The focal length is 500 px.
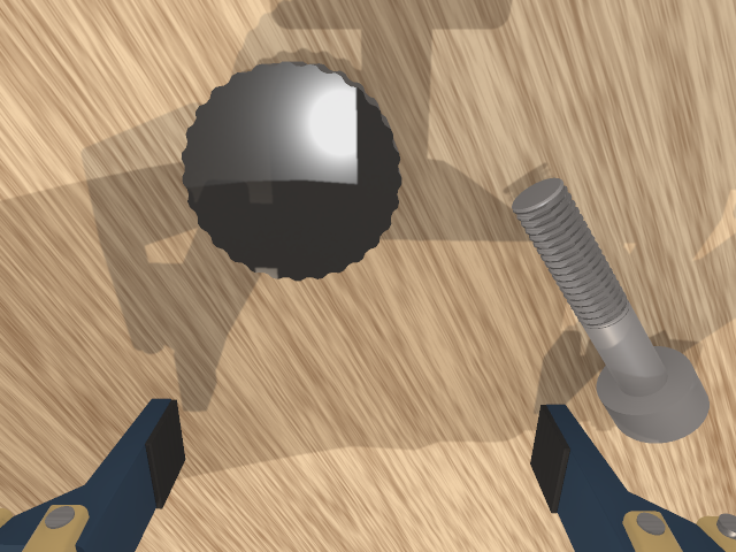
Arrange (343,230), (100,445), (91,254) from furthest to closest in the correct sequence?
1. (100,445)
2. (91,254)
3. (343,230)

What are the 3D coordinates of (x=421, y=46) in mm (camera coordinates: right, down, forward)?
(11, -48, 105)

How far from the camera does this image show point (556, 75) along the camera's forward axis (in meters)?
0.107

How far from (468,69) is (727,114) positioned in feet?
0.194

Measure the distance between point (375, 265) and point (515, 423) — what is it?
6.5cm

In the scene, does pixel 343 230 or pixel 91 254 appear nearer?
pixel 343 230

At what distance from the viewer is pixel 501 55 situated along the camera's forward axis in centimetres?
10.5

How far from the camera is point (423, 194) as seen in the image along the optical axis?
0.385 feet

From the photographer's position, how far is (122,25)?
4.04 inches

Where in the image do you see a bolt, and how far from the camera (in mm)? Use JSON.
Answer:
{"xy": [612, 324], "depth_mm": 112}

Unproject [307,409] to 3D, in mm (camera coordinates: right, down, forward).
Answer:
(-17, 38, 142)

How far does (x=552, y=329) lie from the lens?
132 millimetres

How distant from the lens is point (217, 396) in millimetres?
140

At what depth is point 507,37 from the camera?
0.341 feet

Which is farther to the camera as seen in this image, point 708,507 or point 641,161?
point 708,507

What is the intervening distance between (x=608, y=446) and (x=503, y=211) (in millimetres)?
83

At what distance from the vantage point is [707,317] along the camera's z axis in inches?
5.16

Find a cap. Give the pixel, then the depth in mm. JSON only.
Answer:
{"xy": [292, 170], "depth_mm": 93}

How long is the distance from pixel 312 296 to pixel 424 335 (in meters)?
0.032
